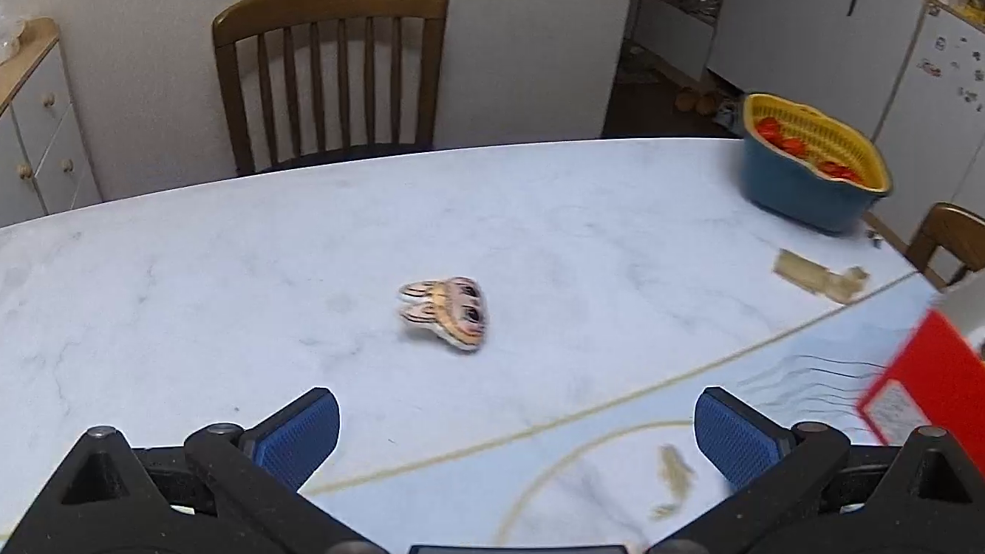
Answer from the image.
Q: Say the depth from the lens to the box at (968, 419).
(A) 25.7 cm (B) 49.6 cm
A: (A)
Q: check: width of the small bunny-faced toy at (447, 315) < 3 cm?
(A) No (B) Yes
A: (A)
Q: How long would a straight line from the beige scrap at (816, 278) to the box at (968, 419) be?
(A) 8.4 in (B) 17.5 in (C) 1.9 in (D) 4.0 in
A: (A)
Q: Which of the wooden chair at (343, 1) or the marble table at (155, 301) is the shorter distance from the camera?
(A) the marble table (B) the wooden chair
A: (A)
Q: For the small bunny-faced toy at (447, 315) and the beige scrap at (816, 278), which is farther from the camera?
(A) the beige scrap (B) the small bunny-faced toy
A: (A)
